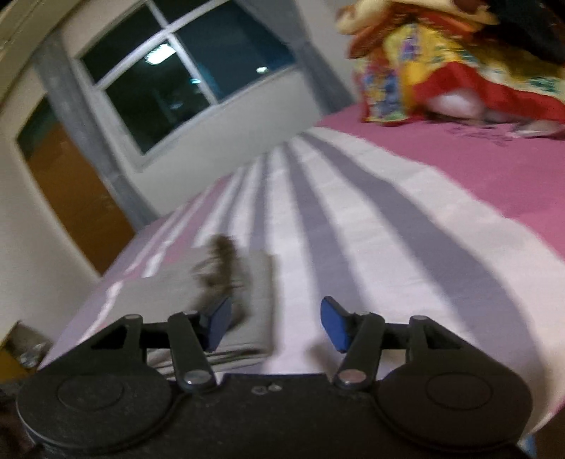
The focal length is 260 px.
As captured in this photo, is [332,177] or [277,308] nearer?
[277,308]

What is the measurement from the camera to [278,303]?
27.6 centimetres

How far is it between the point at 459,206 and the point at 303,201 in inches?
11.09

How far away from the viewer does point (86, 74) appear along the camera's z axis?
1.579 m

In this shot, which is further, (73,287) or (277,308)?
(73,287)

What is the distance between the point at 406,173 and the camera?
357mm

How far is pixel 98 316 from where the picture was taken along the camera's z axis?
0.608 metres

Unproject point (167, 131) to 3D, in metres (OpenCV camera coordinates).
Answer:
(-0.950, -0.940, 1.960)

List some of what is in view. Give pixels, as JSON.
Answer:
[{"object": "folded pants", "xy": [198, 293]}]

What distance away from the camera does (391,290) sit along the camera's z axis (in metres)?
0.206

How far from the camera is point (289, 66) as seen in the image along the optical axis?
1751mm

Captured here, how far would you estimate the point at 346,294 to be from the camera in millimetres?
233

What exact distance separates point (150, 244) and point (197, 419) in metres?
1.043

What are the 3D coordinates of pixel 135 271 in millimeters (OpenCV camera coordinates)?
(-463, 97, 758)

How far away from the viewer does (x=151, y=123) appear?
6.293ft

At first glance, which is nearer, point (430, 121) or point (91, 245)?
point (430, 121)

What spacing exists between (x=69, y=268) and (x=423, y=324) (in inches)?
119.36

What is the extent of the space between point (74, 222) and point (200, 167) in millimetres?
1535
